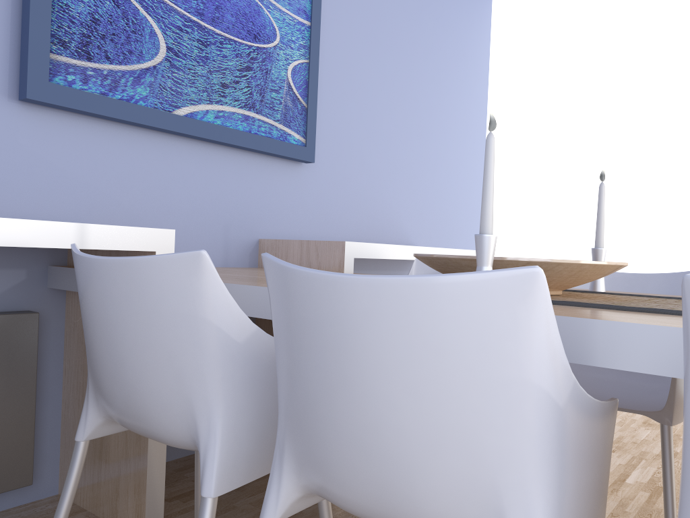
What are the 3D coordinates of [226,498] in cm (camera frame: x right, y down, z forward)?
(-38, 76, 190)

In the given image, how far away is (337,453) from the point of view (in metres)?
0.82

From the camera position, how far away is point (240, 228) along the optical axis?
244cm

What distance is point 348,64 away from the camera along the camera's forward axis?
2955 mm

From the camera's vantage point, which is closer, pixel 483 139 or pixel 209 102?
pixel 209 102

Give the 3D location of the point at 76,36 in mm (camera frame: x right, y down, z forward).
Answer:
(-807, -667, 1795)

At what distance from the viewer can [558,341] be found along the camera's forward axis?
2.31ft

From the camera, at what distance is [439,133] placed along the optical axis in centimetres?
371

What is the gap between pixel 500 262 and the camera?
1229mm

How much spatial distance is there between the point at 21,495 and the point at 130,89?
130 centimetres

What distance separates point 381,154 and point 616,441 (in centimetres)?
180

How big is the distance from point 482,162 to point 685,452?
3.75 metres

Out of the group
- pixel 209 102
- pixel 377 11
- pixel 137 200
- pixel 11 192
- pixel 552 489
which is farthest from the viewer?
pixel 377 11

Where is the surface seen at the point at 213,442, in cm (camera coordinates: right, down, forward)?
(-23, 32, 105)

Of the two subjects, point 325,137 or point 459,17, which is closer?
point 325,137

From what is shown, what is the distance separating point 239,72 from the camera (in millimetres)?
2309

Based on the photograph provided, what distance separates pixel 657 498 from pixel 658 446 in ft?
2.23

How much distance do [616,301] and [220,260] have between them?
1.53 m

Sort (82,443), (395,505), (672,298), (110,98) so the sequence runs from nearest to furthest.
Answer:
(395,505) → (82,443) → (672,298) → (110,98)

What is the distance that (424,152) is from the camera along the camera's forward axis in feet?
11.7

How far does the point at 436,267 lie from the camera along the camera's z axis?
1.39 meters

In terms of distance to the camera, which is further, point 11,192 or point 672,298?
point 11,192

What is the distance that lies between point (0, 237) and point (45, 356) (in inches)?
26.4
